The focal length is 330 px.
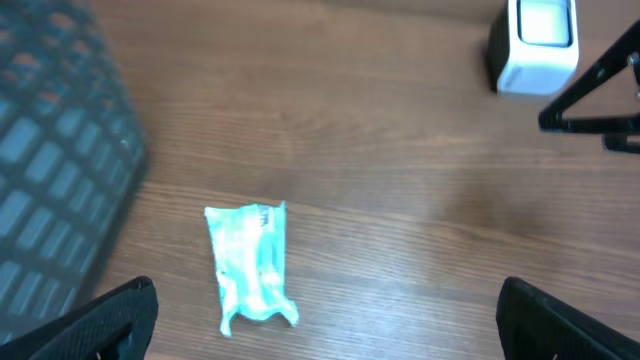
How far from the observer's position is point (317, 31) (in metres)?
0.499

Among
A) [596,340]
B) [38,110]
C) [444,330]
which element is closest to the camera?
[596,340]

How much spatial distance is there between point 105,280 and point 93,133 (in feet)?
0.465

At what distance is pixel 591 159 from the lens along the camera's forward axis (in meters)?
0.401

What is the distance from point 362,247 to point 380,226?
3.1 cm

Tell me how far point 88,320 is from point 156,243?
0.281 metres

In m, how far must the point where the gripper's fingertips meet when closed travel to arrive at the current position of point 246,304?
0.195

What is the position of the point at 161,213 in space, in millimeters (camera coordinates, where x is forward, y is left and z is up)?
(340, 168, -35)

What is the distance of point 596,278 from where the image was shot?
325 millimetres

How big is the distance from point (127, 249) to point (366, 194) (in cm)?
25.1

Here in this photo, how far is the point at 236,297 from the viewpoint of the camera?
27.0 cm

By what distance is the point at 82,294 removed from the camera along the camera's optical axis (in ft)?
0.906

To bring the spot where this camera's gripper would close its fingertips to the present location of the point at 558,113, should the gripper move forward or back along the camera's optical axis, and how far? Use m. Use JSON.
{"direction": "forward", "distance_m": 0.120}

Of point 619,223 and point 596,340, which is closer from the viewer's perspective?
point 596,340

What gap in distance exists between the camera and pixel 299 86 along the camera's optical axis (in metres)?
0.440

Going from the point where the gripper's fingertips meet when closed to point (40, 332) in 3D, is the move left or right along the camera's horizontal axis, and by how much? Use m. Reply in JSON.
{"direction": "left", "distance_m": 0.054}

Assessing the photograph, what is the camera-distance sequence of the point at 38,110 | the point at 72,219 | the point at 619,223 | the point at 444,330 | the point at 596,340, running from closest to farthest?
the point at 596,340 < the point at 38,110 < the point at 72,219 < the point at 444,330 < the point at 619,223

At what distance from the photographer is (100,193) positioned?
27.1 cm

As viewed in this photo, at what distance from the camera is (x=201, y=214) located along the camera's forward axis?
1.119ft

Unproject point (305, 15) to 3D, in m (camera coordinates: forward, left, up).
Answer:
(0.518, 0.025, 0.264)

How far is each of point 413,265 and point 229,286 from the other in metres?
0.177

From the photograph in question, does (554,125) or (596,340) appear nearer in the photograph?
(596,340)

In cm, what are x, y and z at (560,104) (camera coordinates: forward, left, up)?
(21.4, -15.9, 5.1)

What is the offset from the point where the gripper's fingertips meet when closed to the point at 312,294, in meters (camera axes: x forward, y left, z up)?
(0.211, 0.007, -0.074)

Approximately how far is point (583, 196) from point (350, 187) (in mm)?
272

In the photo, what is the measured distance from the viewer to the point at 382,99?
434 mm

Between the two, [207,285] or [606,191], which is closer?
[207,285]
